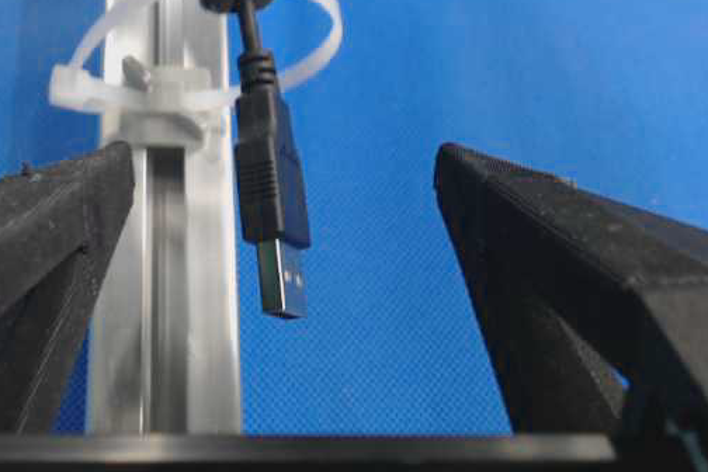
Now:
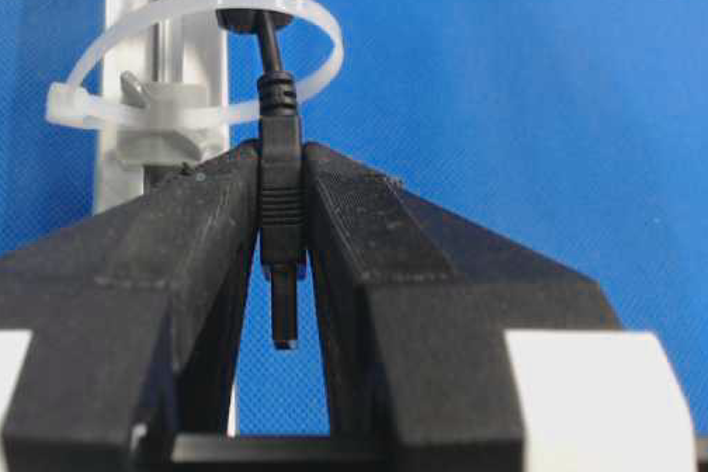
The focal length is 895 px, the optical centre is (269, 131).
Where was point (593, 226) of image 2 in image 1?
hidden
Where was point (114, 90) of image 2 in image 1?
[116, 73]
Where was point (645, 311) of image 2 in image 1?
hidden
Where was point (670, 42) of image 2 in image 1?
[665, 30]
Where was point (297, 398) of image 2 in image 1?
[299, 378]
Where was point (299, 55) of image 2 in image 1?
[298, 45]
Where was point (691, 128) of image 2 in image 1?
[688, 113]
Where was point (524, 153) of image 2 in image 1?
[522, 138]
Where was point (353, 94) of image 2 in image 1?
[351, 82]
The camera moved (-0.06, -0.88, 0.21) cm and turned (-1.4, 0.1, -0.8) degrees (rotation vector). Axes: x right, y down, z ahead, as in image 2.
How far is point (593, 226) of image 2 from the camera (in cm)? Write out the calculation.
Same point in image 1: hidden, so can't triangulate
Depth: about 23.1 cm
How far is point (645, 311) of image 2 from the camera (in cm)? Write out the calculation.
Same point in image 1: hidden, so can't triangulate
Depth: about 22.0 cm
